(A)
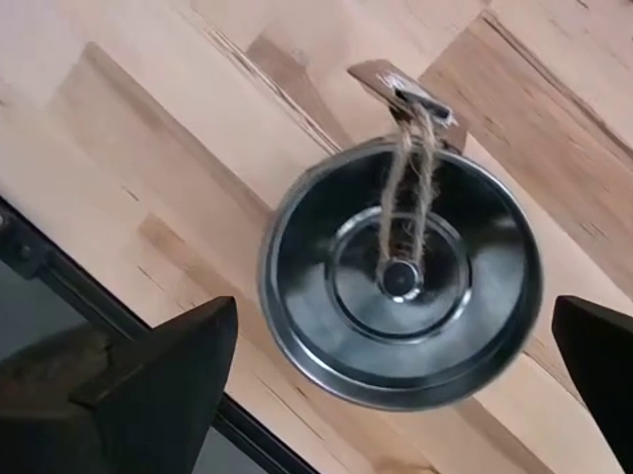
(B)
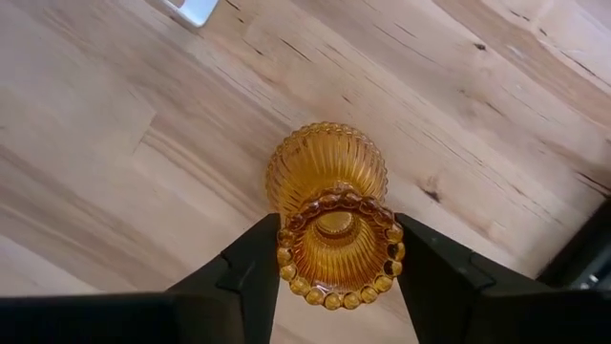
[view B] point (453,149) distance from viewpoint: 18.9 centimetres
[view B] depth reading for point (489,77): 18.2 centimetres
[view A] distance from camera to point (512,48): 17.5 centimetres
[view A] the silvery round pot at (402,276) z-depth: 11.5 centimetres
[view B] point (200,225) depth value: 19.9 centimetres
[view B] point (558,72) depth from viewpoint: 18.1 centimetres
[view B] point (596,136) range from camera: 18.7 centimetres
